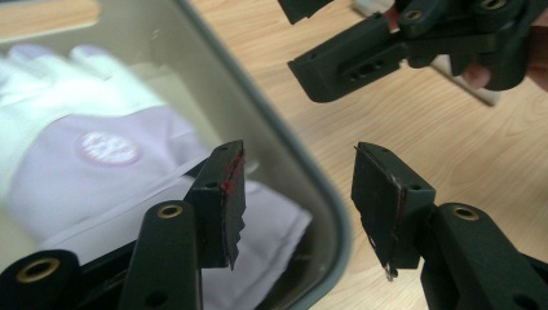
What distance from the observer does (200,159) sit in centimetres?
16.3

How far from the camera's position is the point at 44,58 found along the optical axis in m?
0.186

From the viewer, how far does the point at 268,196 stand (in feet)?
0.483

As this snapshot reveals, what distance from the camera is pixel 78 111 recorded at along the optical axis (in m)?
0.162

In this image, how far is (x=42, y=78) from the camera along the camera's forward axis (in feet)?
0.571

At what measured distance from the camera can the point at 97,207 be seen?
4.60 inches

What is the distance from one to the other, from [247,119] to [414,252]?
13.6 centimetres

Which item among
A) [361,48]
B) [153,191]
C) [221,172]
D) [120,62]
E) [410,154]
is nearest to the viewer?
[221,172]

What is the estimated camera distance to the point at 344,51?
10.7cm

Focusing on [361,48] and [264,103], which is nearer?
[361,48]

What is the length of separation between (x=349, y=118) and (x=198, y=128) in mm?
158

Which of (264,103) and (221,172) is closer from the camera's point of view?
(221,172)

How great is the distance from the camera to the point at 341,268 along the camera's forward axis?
0.428 ft

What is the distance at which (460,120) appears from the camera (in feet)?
1.097

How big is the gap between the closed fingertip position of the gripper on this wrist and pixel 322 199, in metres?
0.042

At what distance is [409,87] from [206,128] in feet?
0.837

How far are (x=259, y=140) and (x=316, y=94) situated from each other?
7.5 cm

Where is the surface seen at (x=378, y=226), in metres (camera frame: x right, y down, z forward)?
(0.032, 0.022, 0.087)

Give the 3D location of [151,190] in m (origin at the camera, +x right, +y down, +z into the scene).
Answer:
(-0.058, 0.017, 0.133)

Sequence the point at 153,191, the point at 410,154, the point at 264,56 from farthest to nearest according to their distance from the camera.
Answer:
the point at 264,56, the point at 410,154, the point at 153,191

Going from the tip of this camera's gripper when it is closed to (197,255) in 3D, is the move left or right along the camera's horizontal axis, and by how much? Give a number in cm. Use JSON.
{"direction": "left", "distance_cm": 2.5}

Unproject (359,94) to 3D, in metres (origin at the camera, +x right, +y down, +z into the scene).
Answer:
(0.099, -0.070, 0.324)

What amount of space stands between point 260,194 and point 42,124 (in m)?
0.118

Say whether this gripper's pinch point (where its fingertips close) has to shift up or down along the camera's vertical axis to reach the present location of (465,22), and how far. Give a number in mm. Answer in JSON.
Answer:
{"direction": "up", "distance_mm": 54}

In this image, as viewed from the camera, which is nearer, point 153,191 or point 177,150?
point 153,191

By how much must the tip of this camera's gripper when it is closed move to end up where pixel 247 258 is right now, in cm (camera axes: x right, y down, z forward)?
(-2.1, 3.5, 0.1)

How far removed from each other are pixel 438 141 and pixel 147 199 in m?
0.304
